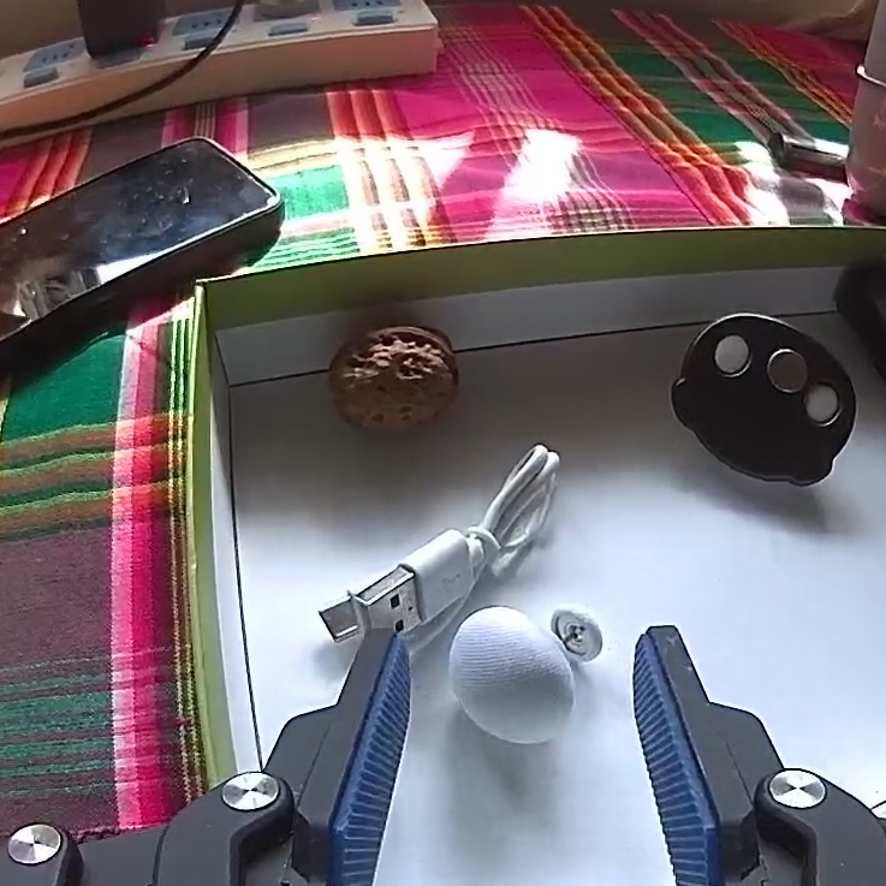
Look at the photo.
**Question:** Working rightmost-first in the camera view, which should be grasped before the other, the black round disc or the black phone?
**Answer:** The black round disc.

**Question:** If the walnut were perfectly sharp in this shot, would any blur on the power strip come from it being behind the focus or in front of the focus?
**Answer:** Behind the focus.

**Question:** A shout from the camera bounces off each object. Which of the power strip or the black phone sends its echo back quicker?
**Answer:** The black phone.

**Question:** If the black phone slides left in the image, does the sideways gap between it and the walnut get smaller?
**Answer:** No.

**Question:** From the camera's view, would pushing the walnut on its right side make it slide toward the black round disc?
**Answer:** No.

**Question:** Reading the photo row by row from the bottom, which of the walnut or the power strip would you reach first?
**Answer:** The walnut.

